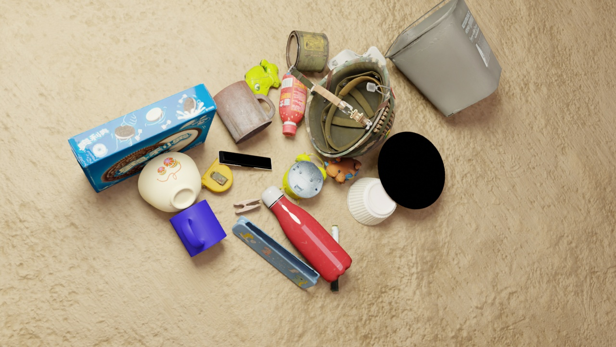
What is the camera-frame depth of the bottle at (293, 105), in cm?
99.3
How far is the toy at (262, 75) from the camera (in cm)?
99.4
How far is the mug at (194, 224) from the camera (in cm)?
84.4
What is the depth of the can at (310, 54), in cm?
101.5
